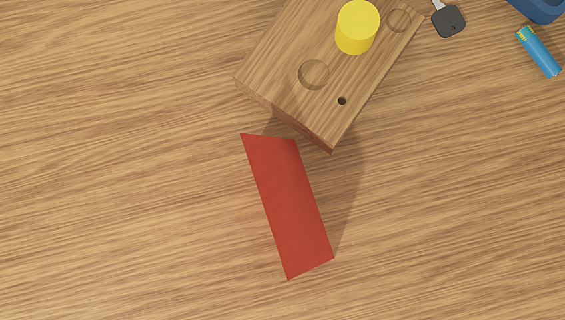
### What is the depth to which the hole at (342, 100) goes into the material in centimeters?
1.0

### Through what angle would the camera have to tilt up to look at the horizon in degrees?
83

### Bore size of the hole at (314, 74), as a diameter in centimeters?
2.6

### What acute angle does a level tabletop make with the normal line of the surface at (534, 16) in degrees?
0

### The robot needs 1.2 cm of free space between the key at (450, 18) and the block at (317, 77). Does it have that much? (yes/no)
yes

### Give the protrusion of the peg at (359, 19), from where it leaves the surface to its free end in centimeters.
3.9

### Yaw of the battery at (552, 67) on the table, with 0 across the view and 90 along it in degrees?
56

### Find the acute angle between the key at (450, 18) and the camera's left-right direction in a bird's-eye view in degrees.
63

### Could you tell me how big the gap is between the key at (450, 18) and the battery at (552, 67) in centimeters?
4.4

